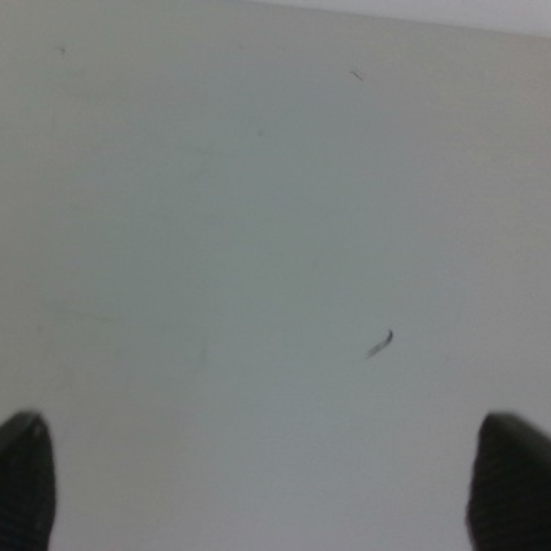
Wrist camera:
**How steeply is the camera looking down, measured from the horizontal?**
41 degrees

